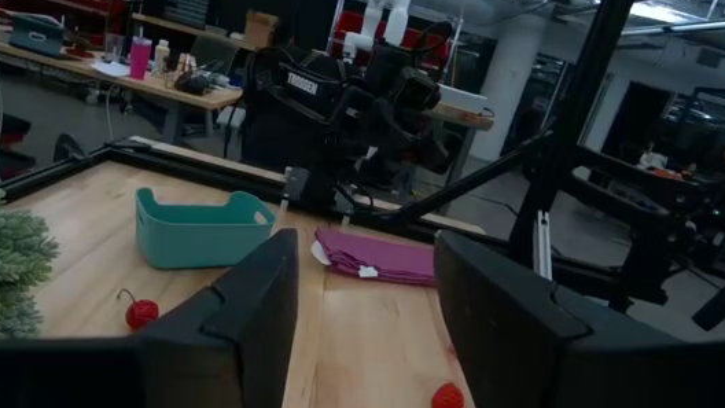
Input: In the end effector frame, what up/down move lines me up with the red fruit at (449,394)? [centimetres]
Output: Approximately 24.9 centimeters down.
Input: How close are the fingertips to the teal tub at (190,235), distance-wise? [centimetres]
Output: I estimate 37.7 centimeters.
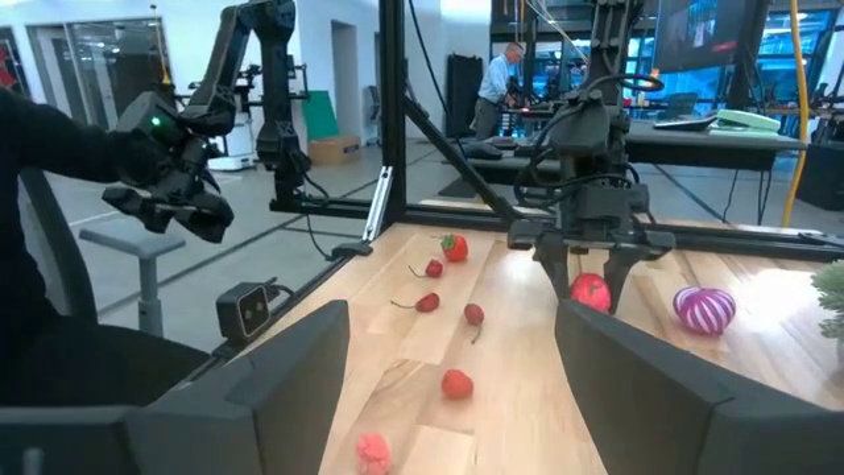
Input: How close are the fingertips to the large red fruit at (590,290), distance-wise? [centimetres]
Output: I estimate 40.6 centimeters.
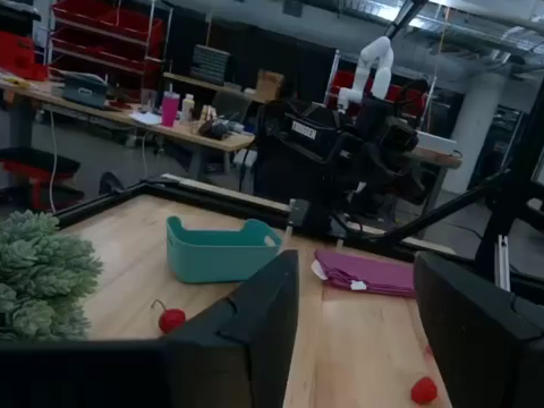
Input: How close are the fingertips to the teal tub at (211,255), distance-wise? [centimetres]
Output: I estimate 37.2 centimeters.
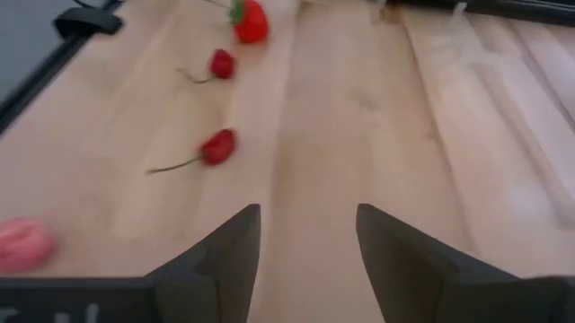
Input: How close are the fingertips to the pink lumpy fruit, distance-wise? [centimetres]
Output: I estimate 15.2 centimeters.
